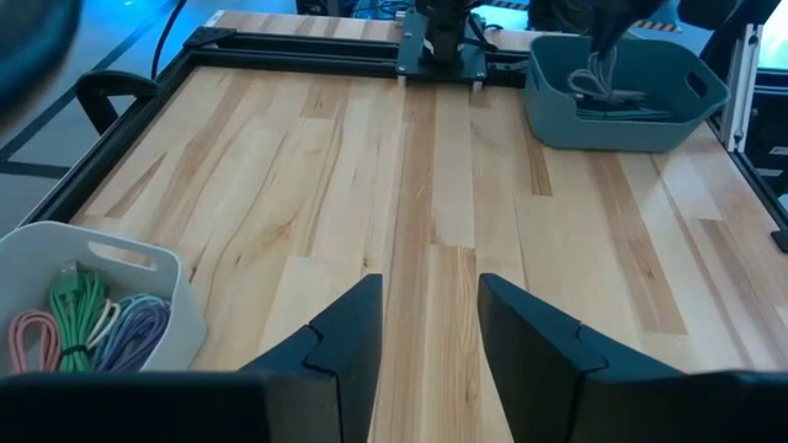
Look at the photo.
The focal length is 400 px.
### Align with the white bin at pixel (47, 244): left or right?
left

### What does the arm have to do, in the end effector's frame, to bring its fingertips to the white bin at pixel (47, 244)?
27.7 cm left, 6.1 cm down, 18.0 cm forward

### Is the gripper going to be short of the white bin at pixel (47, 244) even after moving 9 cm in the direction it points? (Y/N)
Y

